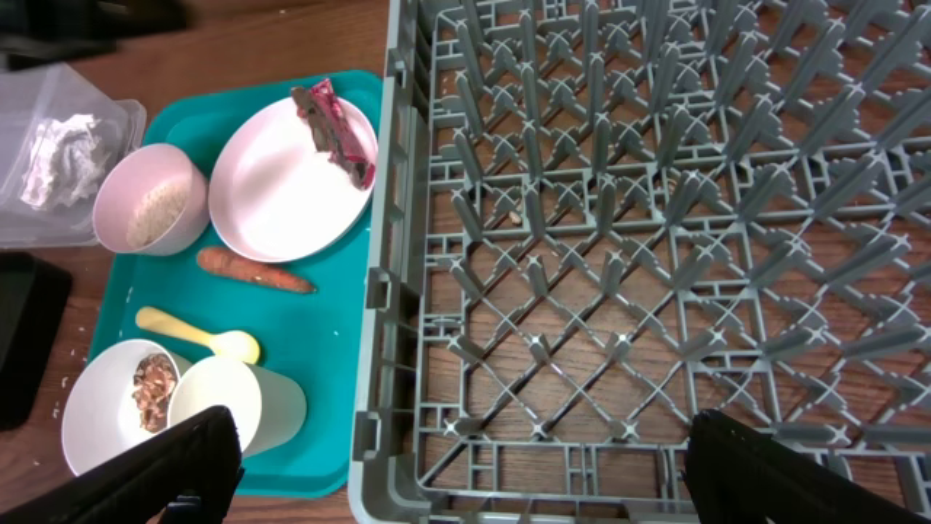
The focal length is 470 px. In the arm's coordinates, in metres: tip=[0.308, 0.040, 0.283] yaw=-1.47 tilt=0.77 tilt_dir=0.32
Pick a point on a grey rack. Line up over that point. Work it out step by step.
Grey rack: pixel (656, 219)
Spot straight below the gripper: (538, 420)
Error right in the image ~ 0.099 m
Error up in the image ~ 0.153 m
Image right, in the arm's axes = (cos(yaw), sin(yaw)) = (cos(-1.47), sin(-1.47)) = (0.101, -0.995)
Image up, in the arm's axes = (-sin(yaw), cos(yaw)) = (0.995, 0.101)
Move = error right * image right + error up * image up = 0.099 * (0.101, -0.995) + 0.153 * (0.995, 0.101) = (0.162, -0.083) m
Goal = tip + move = (0.308, 0.040) + (0.162, -0.083) = (0.470, -0.043) m
Distance to move = sqrt(0.162**2 + (-0.083)**2) = 0.182 m
Lined up already (within 0.02 m)? 0.182 >= 0.02, so no
